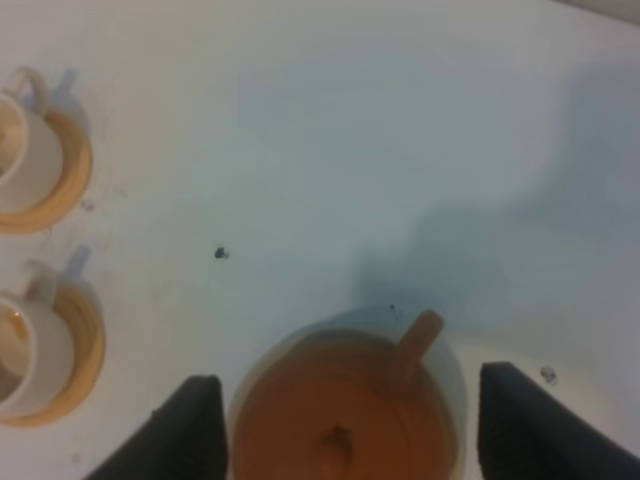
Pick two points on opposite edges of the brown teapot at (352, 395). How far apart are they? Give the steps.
Actual size ≈ 8.6 cm
Opposite edges: (248, 395), (439, 395)
Apparent size = 439 - 248 = 191 px
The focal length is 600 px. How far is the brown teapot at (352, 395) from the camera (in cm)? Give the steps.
Depth = focal length * actual size / apparent size = 600 * 8.6 / 191 = 27.0 cm
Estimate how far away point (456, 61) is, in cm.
32.6
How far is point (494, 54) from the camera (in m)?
0.32
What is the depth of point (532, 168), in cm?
30.9
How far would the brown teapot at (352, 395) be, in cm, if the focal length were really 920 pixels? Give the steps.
Depth = focal length * actual size / apparent size = 920 * 8.6 / 191 = 41.4 cm
